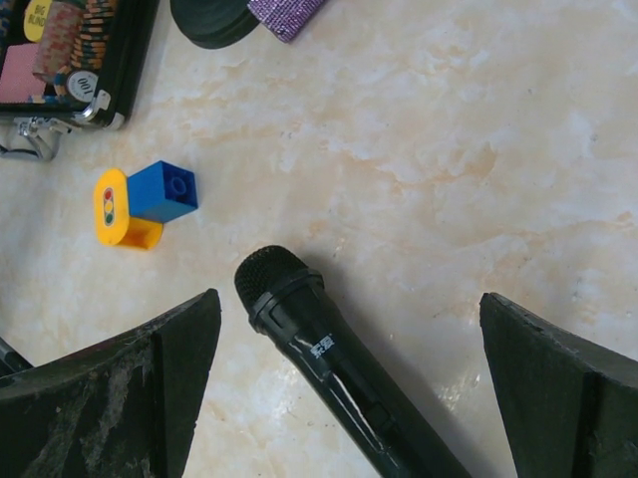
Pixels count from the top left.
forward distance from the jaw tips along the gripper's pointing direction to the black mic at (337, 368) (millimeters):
13
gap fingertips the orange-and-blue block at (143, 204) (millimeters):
233
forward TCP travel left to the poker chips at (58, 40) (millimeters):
301
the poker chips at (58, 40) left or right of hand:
left
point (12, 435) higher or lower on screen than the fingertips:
lower
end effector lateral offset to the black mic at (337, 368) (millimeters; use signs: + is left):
8
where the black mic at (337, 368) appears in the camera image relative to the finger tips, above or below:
below
